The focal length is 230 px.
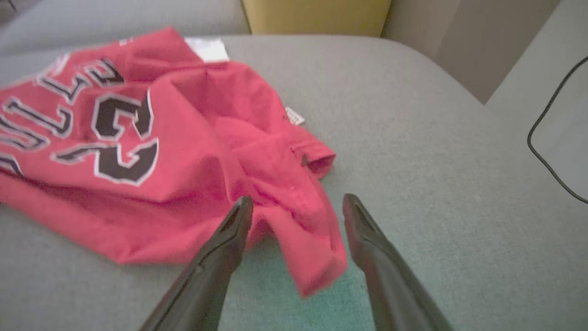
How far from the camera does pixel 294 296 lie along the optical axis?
144 millimetres

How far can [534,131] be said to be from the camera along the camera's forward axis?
477mm

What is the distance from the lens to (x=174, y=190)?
14.1 cm

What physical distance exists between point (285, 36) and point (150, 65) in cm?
25.6

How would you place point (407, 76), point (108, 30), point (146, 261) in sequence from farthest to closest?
point (108, 30), point (407, 76), point (146, 261)

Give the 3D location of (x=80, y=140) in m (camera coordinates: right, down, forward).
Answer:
(-0.179, -0.037, 0.183)

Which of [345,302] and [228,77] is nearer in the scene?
[345,302]

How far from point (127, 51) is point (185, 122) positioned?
0.368ft

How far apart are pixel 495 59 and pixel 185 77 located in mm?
646

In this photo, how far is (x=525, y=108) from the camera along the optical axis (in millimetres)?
502

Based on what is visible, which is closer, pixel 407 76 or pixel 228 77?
pixel 228 77

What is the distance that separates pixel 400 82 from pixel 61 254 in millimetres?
377

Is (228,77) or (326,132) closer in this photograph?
(228,77)

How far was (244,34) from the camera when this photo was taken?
1.836ft

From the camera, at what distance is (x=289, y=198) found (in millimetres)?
146

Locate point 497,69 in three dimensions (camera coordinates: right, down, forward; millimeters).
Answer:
(476, -269, 508)

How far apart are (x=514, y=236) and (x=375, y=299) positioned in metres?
0.187

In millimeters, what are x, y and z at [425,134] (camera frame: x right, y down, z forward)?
(136, -53, 233)

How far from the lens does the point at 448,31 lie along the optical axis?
408 millimetres

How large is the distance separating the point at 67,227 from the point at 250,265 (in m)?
0.121

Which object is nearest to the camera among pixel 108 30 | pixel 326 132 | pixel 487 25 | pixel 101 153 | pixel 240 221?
pixel 240 221

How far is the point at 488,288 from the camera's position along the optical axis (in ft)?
0.507

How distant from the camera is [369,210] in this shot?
177 mm
